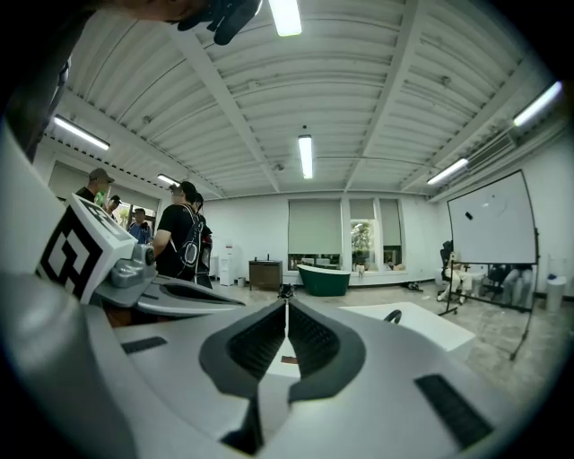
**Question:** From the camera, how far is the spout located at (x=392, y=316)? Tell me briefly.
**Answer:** Looks like 0.35 meters.

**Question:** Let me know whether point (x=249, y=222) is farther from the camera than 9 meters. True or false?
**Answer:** false

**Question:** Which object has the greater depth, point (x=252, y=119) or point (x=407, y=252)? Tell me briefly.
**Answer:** Point (x=407, y=252) is farther.

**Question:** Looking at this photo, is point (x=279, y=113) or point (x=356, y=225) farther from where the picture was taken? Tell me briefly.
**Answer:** Point (x=356, y=225), I'd say.

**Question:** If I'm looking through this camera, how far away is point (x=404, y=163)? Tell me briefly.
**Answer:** The camera is 2.24 meters from point (x=404, y=163).

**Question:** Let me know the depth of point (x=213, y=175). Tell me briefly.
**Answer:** About 3.03 meters from the camera.

